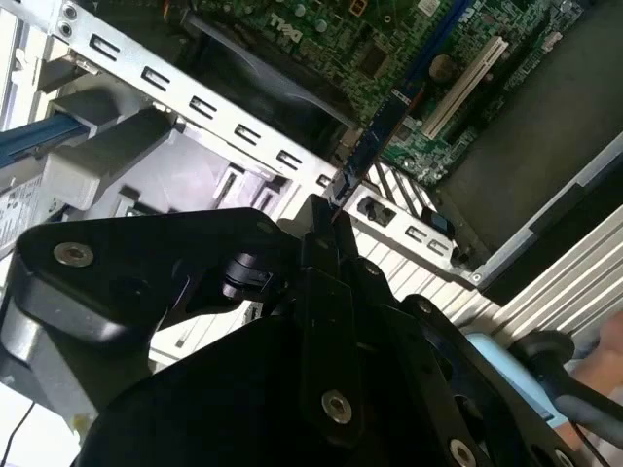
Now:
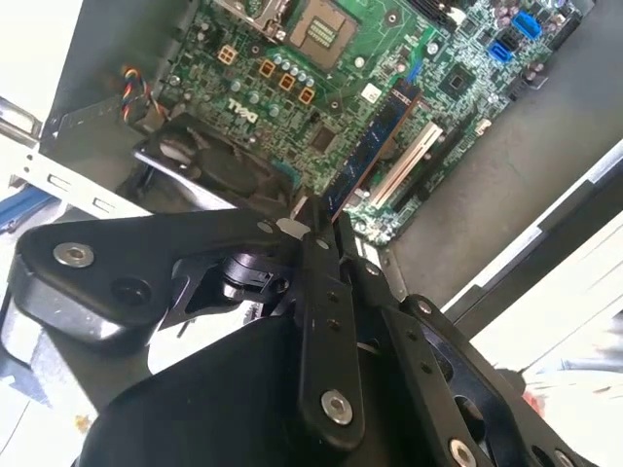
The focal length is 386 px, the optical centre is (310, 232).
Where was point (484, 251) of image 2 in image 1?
[569, 164]
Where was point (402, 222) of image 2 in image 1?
[455, 158]
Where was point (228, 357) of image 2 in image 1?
on the gripper
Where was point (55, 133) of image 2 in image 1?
[95, 3]
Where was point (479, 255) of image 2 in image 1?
[563, 169]
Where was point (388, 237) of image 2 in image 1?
[439, 176]
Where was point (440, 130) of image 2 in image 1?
[505, 45]
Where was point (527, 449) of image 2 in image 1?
on the gripper
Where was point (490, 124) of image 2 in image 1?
[561, 37]
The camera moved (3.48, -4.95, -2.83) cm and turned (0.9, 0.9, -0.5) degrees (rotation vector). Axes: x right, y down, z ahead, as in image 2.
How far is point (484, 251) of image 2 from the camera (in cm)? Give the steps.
In image 1: (569, 164)
Lens distortion: small
Corrected for the turn = (569, 164) rotated by (-0.9, -0.9, 0.5) degrees = (560, 173)
Disparity in y = 173 − 251 = -78 px
Pixels from centre = 173 − 232 = -59 px
Depth = (focal length × move down − pixels from centre × move ahead) ÷ disparity = (386 × (-4.95) − (-59) × (-2.83)) ÷ (-78) = (-1910.7 − 166.97) ÷ (-78) = -2077.67 ÷ (-78) = 26.6 cm
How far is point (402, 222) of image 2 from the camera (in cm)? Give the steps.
In image 1: (455, 158)
Lens distortion: small
Corrected for the turn = (455, 158) rotated by (-0.9, -0.9, 0.5) degrees = (448, 166)
Disparity in y = 166 − 222 = -56 px
Pixels from centre = 166 − 232 = -66 px
Depth = (focal length × move down − pixels from centre × move ahead) ÷ disparity = (386 × (-4.95) − (-66) × (-2.83)) ÷ (-56) = (-1910.7 − 186.78) ÷ (-56) = -2097.48 ÷ (-56) = 37.5 cm
